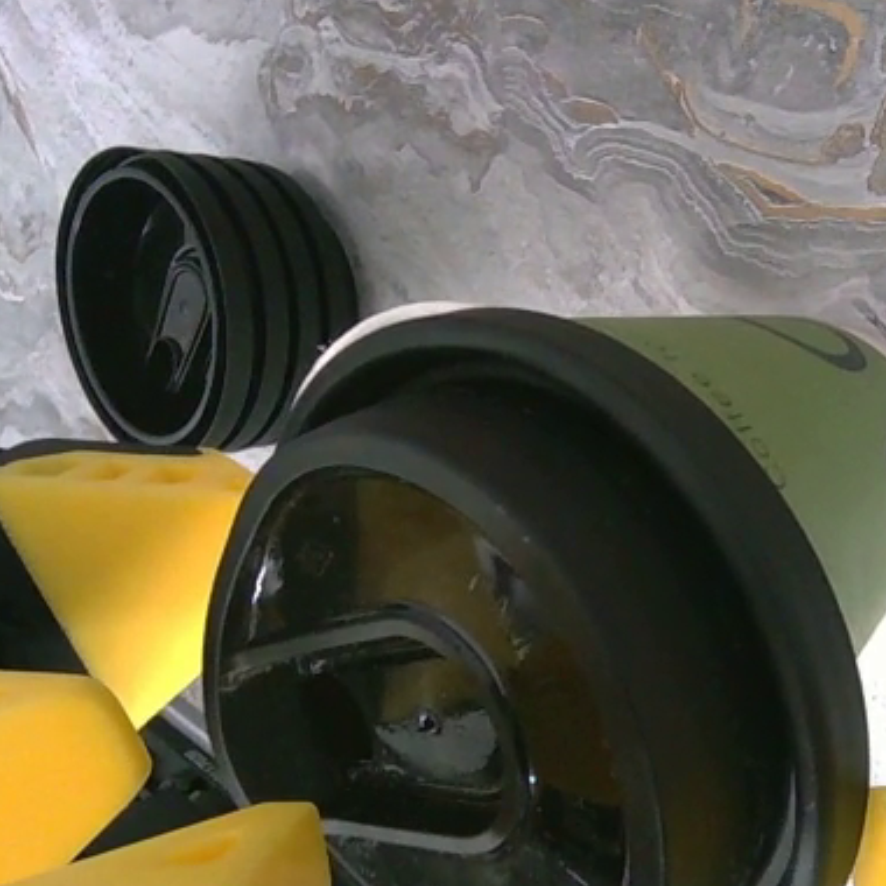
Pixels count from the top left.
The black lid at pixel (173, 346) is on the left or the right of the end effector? Easy: left.
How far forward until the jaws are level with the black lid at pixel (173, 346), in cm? 20.5 centimetres or so.
